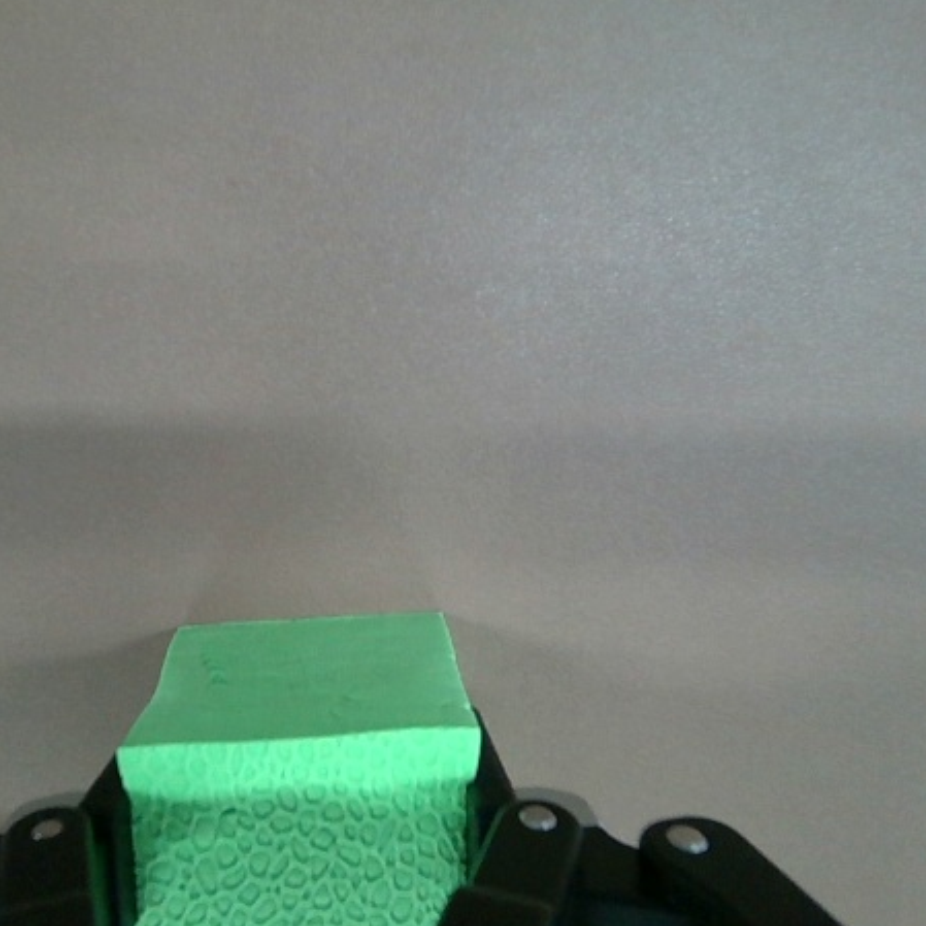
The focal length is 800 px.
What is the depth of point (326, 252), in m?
0.17
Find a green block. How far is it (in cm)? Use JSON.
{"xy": [298, 759], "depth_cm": 12.4}
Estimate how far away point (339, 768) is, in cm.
12.5
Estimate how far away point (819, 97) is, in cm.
17.0
